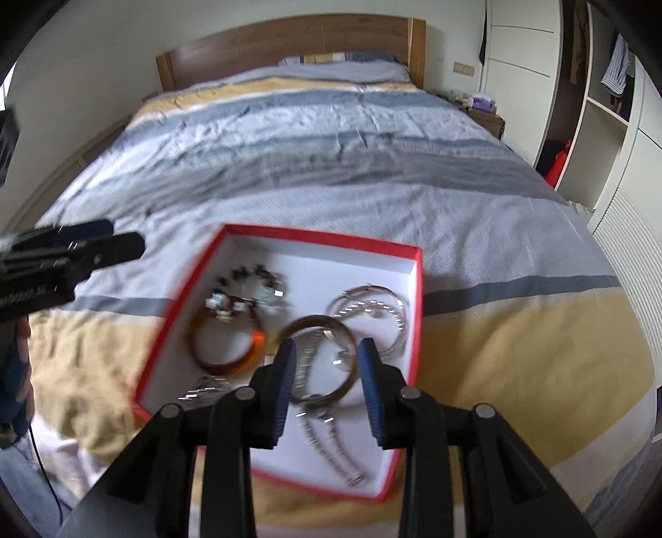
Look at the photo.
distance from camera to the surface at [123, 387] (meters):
0.173
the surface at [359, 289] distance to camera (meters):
0.234
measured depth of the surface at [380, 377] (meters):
0.089
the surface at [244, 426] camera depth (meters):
0.064
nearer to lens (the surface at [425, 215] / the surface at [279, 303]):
surface at [279, 303]
